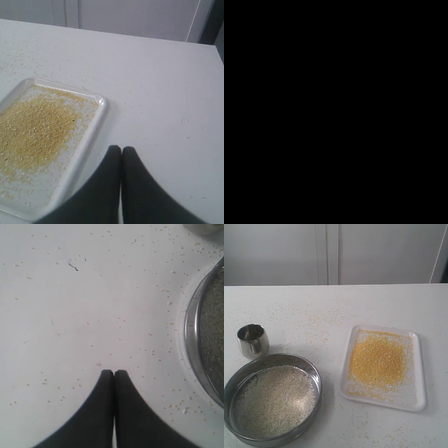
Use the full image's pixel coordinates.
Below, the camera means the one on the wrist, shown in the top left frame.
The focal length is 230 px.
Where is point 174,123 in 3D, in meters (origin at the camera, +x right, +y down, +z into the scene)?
(0.124, 0.023, 0.451)

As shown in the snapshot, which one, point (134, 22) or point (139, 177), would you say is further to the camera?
point (134, 22)

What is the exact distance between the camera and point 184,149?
1.353 ft

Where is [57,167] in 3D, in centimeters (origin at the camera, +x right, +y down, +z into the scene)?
(-8.7, 8.8, 37.8)

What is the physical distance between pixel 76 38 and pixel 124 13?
395mm

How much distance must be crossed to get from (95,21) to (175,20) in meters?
0.340

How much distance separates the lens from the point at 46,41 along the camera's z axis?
0.625 metres

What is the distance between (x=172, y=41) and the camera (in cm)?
66.2

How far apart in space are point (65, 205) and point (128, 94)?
1.448 feet

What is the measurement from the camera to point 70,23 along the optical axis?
1007 millimetres

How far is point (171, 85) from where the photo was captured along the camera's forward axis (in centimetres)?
52.8

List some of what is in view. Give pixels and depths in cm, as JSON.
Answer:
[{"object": "tray", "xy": [99, 112], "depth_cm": 45.8}]

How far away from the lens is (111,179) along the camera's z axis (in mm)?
85

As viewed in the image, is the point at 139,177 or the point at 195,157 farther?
the point at 195,157

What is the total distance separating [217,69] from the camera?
0.582 m

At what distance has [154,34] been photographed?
1.001m

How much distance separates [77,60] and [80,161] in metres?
0.284

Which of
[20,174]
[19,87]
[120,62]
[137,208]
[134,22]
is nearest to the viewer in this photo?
[137,208]
